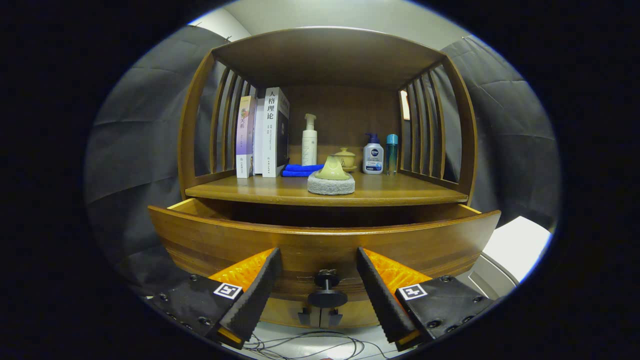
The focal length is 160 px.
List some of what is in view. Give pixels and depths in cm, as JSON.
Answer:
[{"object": "table", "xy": [279, 192], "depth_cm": 23.7}, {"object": "white pump bottle", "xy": [309, 140], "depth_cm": 43.6}, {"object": "yellow-green handle", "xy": [331, 170], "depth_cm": 24.3}, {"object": "blue label", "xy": [373, 156], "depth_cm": 45.7}, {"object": "small dark knob", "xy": [326, 294], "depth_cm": 10.1}, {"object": "slim teal bottle", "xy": [392, 152], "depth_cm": 45.6}]

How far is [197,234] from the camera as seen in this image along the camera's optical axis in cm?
13.5

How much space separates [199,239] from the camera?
136 millimetres

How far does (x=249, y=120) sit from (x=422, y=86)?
48.2cm

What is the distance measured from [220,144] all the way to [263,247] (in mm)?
341

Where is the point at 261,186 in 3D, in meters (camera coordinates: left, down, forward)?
(0.107, 0.000, 0.273)

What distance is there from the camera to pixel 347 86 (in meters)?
0.490

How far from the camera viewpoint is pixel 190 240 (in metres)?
0.136

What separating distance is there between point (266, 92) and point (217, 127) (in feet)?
0.521

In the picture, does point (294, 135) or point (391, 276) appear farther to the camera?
point (294, 135)

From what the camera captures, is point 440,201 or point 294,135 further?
point 294,135

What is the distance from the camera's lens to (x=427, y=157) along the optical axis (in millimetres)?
369

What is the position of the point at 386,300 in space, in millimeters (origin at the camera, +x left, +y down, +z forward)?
(-34, 70, 62)

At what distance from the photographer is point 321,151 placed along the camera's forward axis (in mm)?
542

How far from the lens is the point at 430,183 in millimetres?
334

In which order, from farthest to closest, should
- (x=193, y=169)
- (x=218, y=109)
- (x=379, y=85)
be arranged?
(x=379, y=85) → (x=218, y=109) → (x=193, y=169)

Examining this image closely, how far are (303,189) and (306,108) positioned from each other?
408mm

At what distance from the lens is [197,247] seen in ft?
0.450
